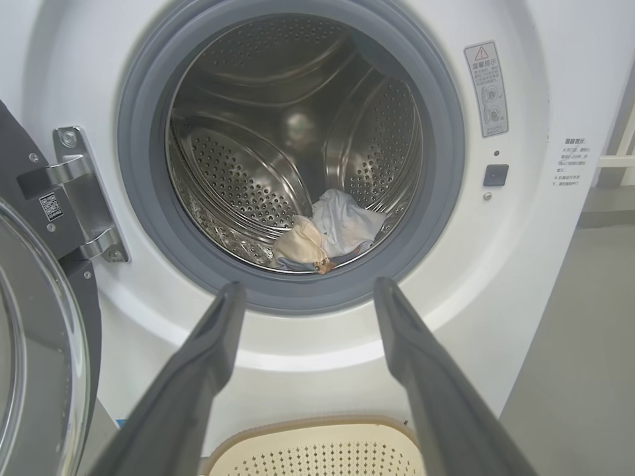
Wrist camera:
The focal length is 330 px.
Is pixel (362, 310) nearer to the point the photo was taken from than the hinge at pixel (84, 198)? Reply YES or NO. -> NO
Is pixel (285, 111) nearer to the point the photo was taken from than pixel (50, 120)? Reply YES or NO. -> NO
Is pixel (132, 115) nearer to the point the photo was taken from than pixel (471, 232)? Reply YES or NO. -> YES
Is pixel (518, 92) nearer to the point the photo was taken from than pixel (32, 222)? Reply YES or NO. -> NO
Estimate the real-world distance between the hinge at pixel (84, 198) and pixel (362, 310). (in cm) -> My estimate is 31 cm.
